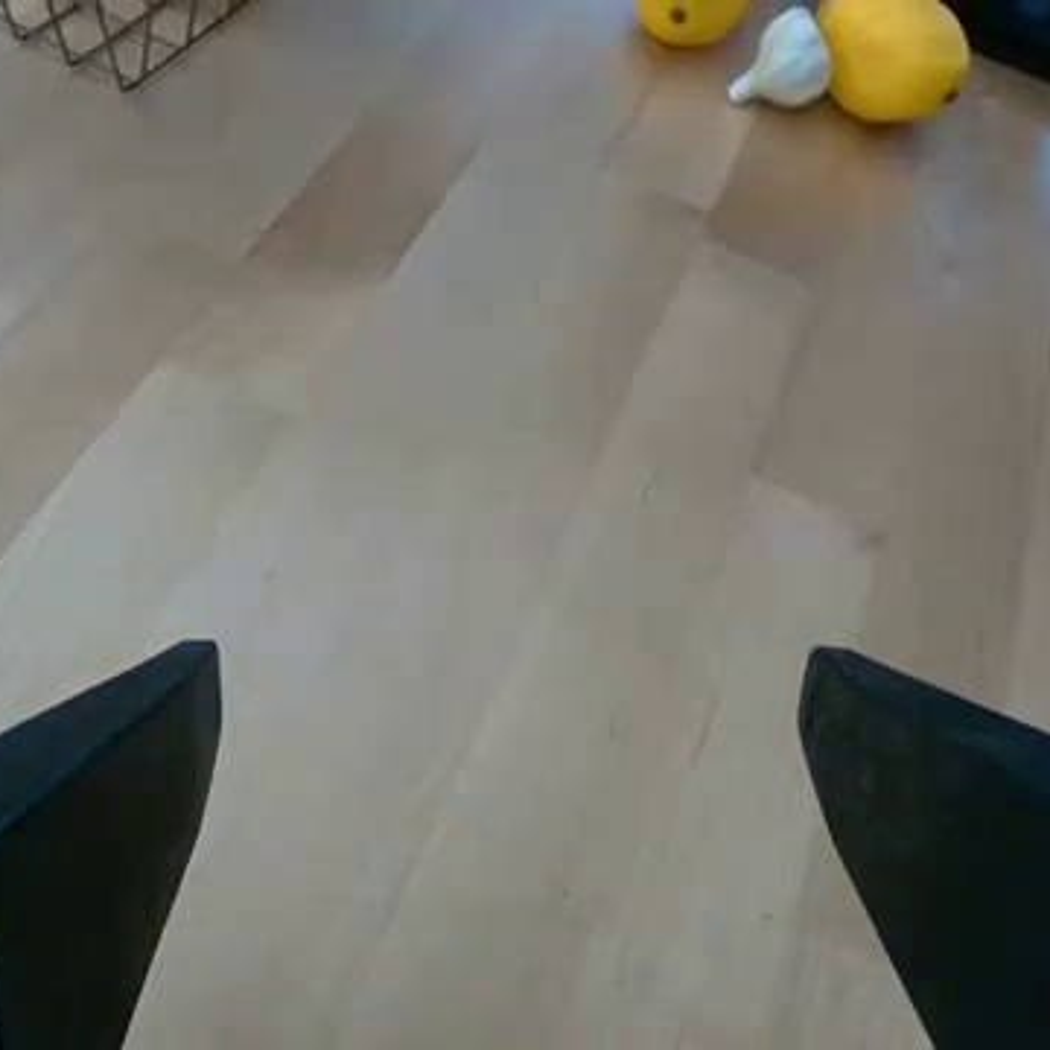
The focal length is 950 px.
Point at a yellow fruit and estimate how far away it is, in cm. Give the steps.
Position in the image: (902, 53)
Edge pixels: (832, 61), (969, 61)
Apparent size = 969 - 832 = 137 px
Actual size ≈ 5.2 cm
Depth = focal length × actual size / apparent size = 950 × 5.2 / 137 = 36.1 cm
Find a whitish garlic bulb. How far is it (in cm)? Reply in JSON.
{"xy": [786, 77], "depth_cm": 39.2}
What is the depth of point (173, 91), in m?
0.363
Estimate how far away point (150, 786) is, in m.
0.087
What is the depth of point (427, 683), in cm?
26.1
